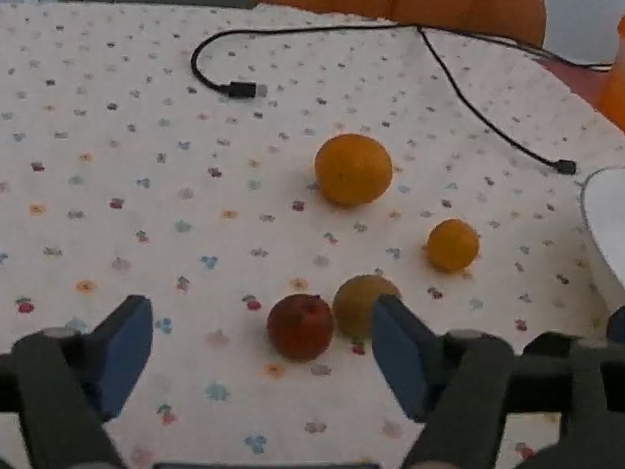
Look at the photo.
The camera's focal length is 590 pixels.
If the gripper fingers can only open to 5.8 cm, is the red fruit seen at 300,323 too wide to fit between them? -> no
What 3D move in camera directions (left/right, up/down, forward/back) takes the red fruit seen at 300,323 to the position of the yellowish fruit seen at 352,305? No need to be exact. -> 2 cm to the right / 0 cm up / 1 cm forward
